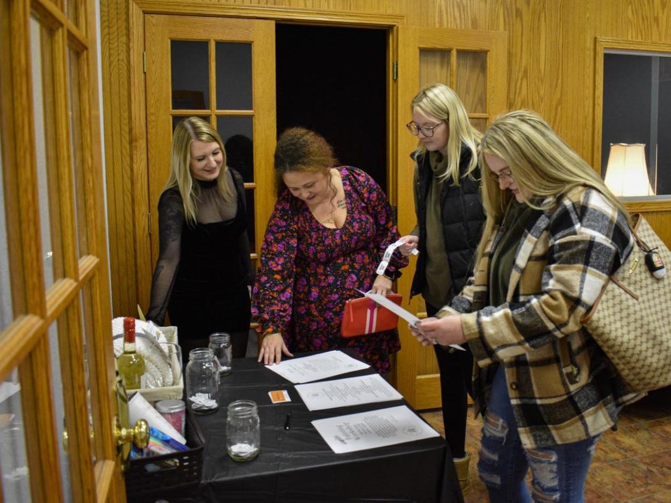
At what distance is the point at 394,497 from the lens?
4.95 feet

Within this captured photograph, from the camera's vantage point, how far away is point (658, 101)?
4447mm

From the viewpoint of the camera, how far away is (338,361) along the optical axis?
2157 millimetres

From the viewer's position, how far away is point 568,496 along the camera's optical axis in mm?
1613

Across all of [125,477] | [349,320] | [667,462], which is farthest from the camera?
[667,462]

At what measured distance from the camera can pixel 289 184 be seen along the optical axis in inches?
90.6

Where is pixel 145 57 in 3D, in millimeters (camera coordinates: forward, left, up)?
(3101, 905, 924)

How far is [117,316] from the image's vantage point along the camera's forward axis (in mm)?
3263

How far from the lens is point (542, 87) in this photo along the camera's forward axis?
12.5 feet

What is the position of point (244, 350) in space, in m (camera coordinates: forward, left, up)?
(2.82, 0.39, -0.43)

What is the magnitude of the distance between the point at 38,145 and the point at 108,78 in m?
2.63

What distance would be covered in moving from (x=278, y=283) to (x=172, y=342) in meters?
0.47

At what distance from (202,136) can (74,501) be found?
6.32 feet

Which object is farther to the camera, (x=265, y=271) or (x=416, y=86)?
(x=416, y=86)

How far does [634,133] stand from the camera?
464 centimetres

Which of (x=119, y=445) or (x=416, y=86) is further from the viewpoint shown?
(x=416, y=86)

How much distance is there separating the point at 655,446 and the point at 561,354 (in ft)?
6.68

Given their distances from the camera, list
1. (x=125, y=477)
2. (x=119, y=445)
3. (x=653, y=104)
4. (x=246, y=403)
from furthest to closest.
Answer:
(x=653, y=104) > (x=246, y=403) > (x=125, y=477) > (x=119, y=445)

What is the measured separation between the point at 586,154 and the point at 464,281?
6.35 feet

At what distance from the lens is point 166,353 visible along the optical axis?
5.77 feet

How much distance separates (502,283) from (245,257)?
136cm

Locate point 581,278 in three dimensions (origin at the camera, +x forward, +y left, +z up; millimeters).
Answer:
(1459, -558, -62)

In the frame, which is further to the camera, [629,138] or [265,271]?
[629,138]
